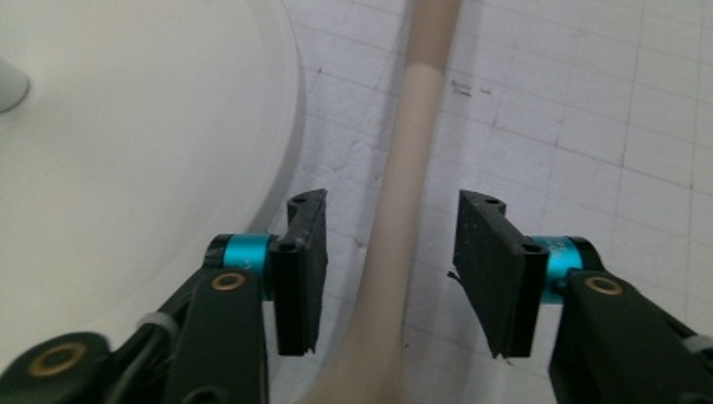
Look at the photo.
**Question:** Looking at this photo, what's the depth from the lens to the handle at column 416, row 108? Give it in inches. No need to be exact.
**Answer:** Around 5 in

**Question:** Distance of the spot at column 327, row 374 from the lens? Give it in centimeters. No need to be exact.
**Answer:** Around 10 cm

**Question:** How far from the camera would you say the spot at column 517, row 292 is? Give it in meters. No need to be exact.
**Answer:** Around 0.07 m

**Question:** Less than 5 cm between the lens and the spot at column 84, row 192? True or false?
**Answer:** False

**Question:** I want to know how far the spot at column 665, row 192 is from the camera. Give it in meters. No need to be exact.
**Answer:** Around 0.13 m

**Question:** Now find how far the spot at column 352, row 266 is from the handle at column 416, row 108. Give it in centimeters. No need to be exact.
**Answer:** Around 6 cm

